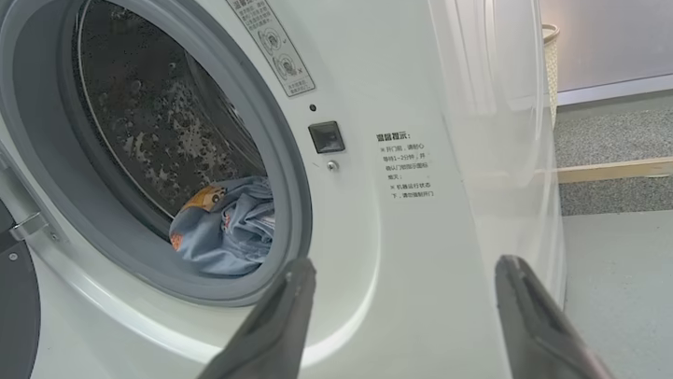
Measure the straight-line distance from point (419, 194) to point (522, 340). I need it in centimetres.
20.4 centimetres

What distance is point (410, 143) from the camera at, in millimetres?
270 millimetres

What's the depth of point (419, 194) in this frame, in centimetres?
28.7 centimetres

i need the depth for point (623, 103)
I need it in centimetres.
94.5 centimetres

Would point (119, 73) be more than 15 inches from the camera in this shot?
Yes

